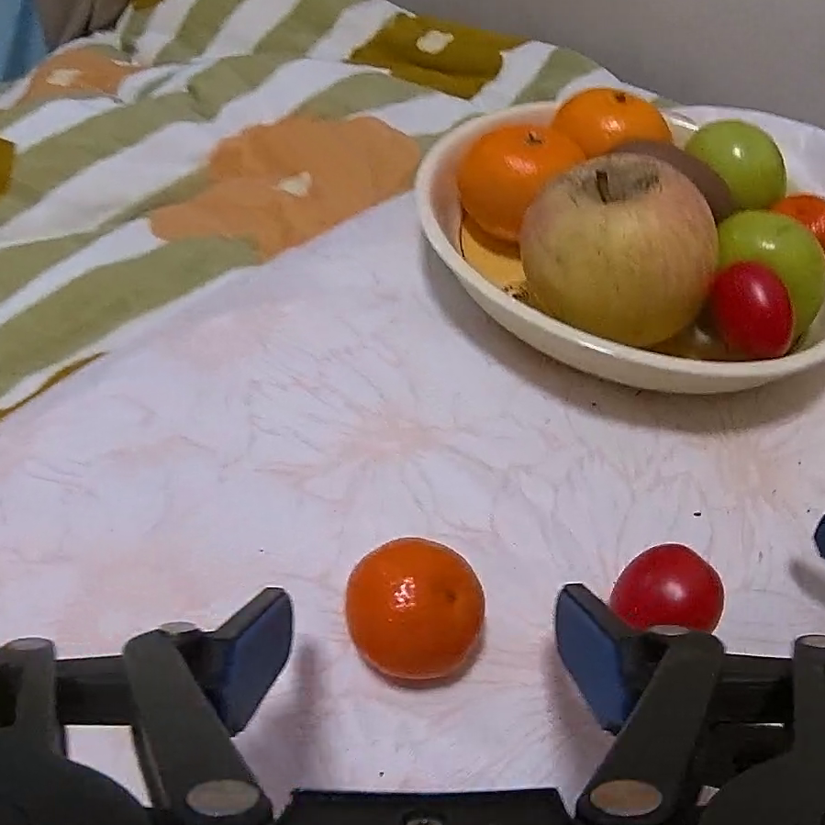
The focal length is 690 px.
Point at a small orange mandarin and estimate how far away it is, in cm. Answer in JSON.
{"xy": [414, 607], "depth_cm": 16.5}
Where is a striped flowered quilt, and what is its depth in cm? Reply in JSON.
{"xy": [6, 175], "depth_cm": 60.2}
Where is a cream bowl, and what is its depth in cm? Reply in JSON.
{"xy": [630, 359], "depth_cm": 21.0}
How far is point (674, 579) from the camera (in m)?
0.174
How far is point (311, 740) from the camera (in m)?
0.172
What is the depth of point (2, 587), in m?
0.193
